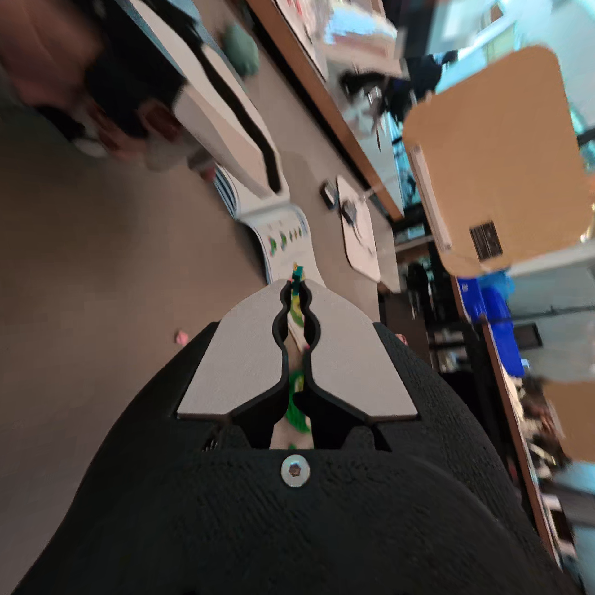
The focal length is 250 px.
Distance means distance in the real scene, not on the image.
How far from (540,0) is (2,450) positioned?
7.546 m

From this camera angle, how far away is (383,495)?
1.83 inches

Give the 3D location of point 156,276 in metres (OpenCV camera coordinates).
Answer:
(-0.118, -0.018, 0.209)

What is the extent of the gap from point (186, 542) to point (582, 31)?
6.682 meters

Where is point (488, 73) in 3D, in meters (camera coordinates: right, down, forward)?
(0.320, -0.376, 0.418)

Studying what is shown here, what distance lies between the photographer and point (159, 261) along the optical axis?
214 mm

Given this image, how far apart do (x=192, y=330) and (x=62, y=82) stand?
0.171 metres

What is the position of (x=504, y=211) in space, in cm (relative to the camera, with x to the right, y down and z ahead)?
(38.0, -15.9, 45.9)

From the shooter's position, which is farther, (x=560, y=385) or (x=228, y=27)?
(x=560, y=385)

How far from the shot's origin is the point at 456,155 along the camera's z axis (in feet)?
1.499

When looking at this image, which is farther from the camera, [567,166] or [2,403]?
[567,166]

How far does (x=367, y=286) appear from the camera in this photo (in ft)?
1.839

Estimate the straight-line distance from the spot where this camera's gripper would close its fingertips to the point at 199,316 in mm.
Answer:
127

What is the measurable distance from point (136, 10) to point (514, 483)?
1.941 metres

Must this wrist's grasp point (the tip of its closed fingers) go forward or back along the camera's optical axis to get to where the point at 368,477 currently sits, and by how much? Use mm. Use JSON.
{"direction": "back", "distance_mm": 96}

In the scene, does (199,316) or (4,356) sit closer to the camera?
(4,356)

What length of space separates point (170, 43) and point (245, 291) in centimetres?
20.1

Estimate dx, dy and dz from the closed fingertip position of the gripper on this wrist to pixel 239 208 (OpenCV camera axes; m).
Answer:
(-0.067, -0.094, 0.143)

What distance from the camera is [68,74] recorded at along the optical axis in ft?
0.408

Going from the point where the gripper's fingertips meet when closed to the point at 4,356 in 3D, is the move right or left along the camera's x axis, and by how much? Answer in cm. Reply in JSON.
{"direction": "left", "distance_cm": 15.9}

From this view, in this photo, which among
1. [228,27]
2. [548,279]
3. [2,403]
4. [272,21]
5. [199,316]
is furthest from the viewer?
[548,279]

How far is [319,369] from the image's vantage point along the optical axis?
7.7 centimetres

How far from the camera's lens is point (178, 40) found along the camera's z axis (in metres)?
0.121

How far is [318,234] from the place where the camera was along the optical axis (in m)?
0.443

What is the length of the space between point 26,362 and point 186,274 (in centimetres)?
11.8

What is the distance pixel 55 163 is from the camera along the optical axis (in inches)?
6.86

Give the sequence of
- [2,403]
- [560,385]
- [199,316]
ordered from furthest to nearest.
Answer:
[560,385] > [199,316] > [2,403]
